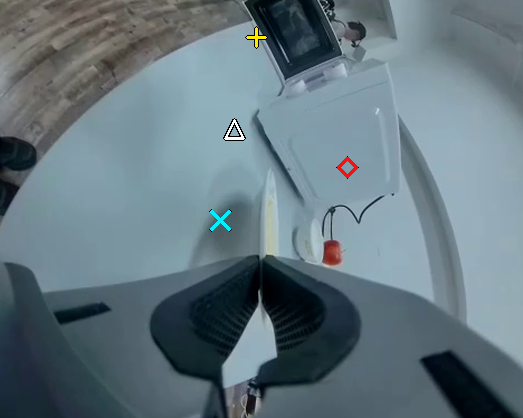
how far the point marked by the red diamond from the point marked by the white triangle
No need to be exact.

about 10 inches

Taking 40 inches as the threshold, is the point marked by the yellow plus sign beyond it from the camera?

no

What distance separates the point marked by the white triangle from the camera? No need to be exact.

about 10 inches

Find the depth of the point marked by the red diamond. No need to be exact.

about 13 inches

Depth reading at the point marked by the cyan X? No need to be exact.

about 8 inches

